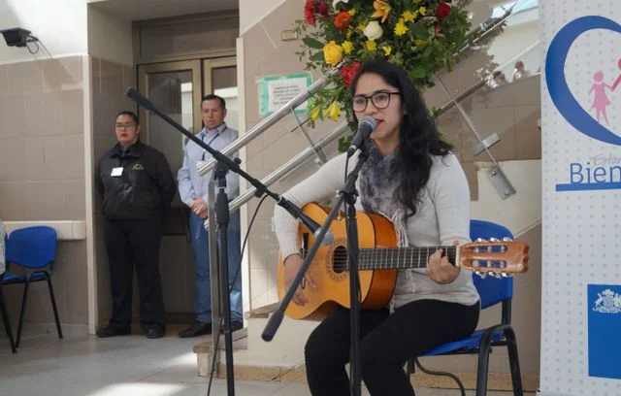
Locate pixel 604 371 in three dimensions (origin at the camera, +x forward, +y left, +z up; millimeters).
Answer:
(2562, -946, -558)

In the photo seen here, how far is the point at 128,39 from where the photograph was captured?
6.07m

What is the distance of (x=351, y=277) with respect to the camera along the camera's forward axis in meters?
1.94

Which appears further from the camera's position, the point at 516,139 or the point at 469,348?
the point at 516,139

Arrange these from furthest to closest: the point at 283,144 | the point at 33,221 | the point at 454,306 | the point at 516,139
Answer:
the point at 33,221 → the point at 283,144 → the point at 516,139 → the point at 454,306

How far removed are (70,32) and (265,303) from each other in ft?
8.51

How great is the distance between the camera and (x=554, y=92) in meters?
2.66

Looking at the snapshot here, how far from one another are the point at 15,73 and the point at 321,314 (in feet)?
13.6

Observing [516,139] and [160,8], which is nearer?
[516,139]

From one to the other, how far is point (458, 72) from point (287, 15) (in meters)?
1.39

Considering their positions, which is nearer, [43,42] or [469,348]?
[469,348]

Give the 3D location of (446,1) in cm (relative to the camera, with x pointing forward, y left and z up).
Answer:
(346, -59, 85)

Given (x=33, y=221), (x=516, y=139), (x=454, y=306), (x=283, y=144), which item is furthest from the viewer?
(x=33, y=221)

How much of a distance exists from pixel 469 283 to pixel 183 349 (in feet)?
9.48

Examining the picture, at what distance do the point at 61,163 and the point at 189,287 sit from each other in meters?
1.31

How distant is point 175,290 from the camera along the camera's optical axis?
19.9ft

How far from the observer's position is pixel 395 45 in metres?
3.39

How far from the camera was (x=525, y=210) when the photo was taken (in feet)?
11.2

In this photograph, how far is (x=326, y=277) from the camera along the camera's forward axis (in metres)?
2.52

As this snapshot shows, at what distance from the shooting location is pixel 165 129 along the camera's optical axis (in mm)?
6133

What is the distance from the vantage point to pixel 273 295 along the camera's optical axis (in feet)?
14.8

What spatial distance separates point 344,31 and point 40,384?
7.61ft

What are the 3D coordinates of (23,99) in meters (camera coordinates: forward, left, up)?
(5.84, 2.10, 0.72)
